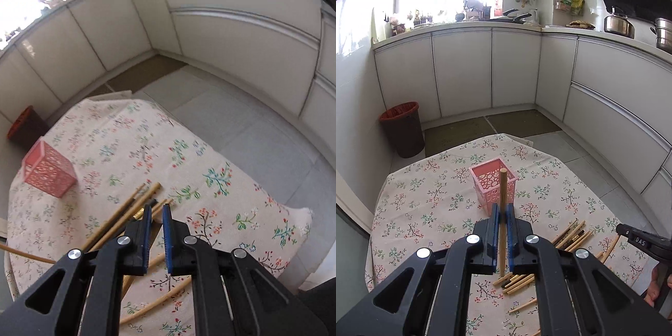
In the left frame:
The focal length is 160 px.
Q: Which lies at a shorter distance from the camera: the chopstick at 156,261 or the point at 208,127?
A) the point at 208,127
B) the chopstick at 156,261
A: B)
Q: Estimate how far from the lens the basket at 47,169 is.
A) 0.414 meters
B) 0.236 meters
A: B)
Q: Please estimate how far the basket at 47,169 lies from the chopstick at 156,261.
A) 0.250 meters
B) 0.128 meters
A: A)
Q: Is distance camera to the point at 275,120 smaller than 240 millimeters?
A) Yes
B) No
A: B)
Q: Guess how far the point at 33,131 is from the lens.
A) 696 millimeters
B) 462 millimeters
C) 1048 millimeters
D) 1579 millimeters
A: A)
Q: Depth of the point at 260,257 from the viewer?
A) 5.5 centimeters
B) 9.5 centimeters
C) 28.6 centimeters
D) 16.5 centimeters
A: D)
